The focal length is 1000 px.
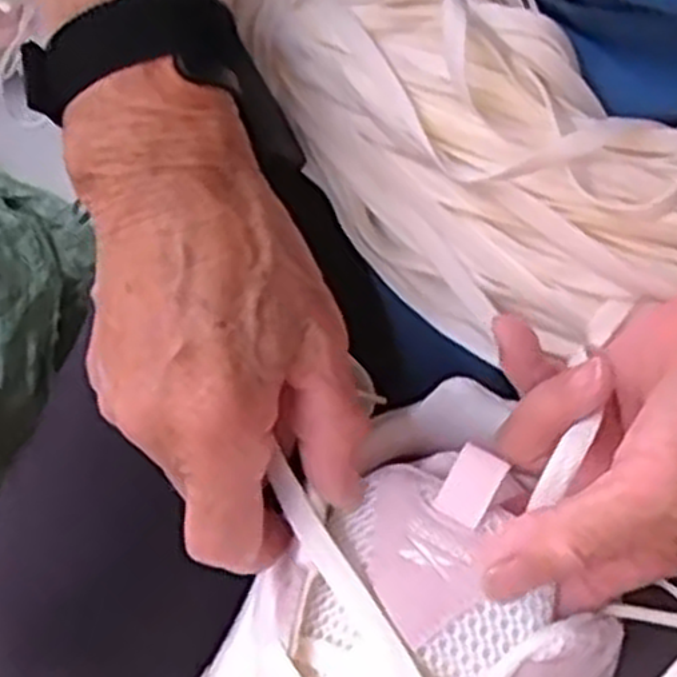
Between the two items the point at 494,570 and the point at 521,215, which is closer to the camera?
the point at 494,570

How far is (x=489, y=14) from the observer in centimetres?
32.5

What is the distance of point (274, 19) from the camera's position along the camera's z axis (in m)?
0.350

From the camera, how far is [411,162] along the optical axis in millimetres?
338

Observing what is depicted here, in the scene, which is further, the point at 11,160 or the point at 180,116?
the point at 11,160

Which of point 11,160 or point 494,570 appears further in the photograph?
point 11,160

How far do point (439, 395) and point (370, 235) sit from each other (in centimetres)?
6.4

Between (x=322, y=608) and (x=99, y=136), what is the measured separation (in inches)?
6.10

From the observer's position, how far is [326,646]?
11.83 inches

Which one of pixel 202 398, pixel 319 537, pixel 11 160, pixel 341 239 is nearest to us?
pixel 202 398

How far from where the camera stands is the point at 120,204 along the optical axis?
290mm

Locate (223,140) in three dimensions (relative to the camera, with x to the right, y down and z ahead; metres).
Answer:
(-0.033, -0.057, 0.289)

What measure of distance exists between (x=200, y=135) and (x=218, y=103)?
1.1 centimetres

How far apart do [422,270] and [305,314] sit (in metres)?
0.081

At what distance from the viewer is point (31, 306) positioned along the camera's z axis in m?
0.644

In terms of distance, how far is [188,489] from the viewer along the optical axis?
0.289 metres

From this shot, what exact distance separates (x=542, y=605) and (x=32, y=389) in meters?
0.450

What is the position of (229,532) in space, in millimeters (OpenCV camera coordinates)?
(-31, 55, 290)

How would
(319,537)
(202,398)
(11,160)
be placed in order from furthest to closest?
(11,160) → (319,537) → (202,398)

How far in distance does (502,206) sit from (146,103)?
12.3cm

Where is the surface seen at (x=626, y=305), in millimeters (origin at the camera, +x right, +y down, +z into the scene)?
(97, -11, 335)

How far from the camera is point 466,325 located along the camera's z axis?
0.364m

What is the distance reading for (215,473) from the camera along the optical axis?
0.282 meters
